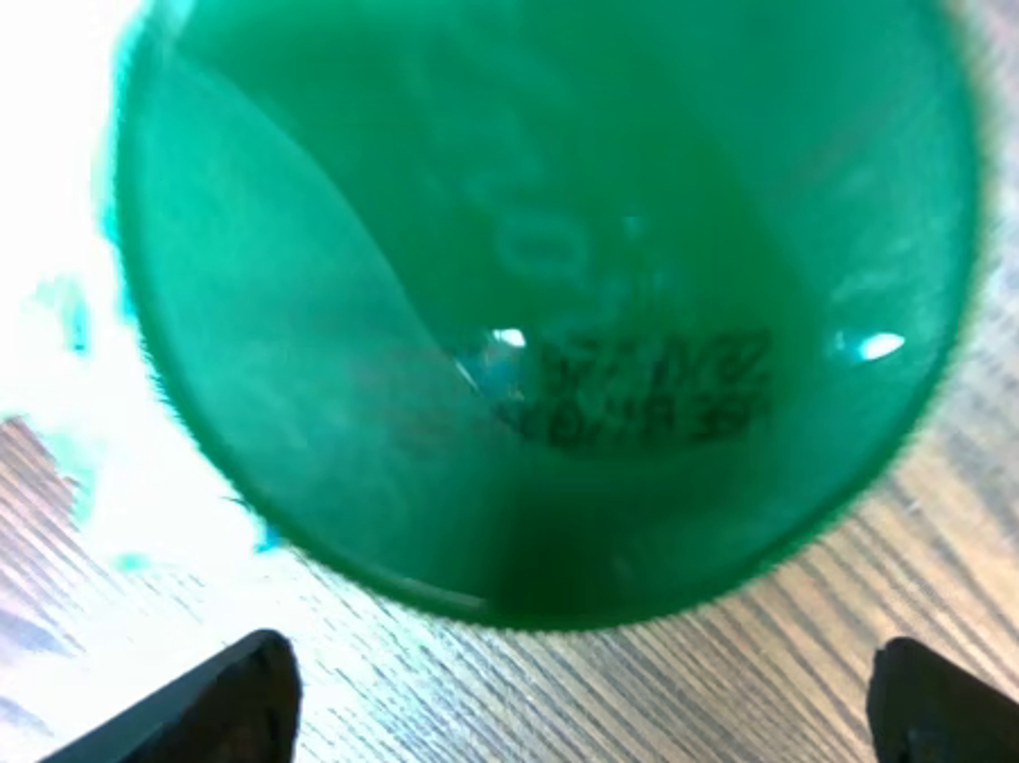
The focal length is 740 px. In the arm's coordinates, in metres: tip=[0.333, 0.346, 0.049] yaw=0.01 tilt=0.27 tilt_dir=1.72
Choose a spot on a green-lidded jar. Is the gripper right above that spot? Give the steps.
Green-lidded jar: at (547, 240)
Going straight down, the gripper lands at: (600, 538)
Offset right in the image ≈ -0.007 m
Offset up in the image ≈ 0.056 m
Image right, in the arm's axes = (cos(yaw), sin(yaw)) = (cos(0.01), sin(0.01)) = (1.000, 0.010)
Image up, in the arm's axes = (-sin(yaw), cos(yaw)) = (-0.010, 1.000)
Move = offset right × image right + offset up × image up = -0.007 × (1.000, 0.010) + 0.056 × (-0.010, 1.000) = (-0.008, 0.056) m
Goal = tip + move = (0.333, 0.346) + (-0.008, 0.056) = (0.325, 0.402) m
Length of the move = √((-0.008)² + 0.056²) = 0.057 m
Lined up (within 0.02 m)? 0.057 ≥ 0.02, so no
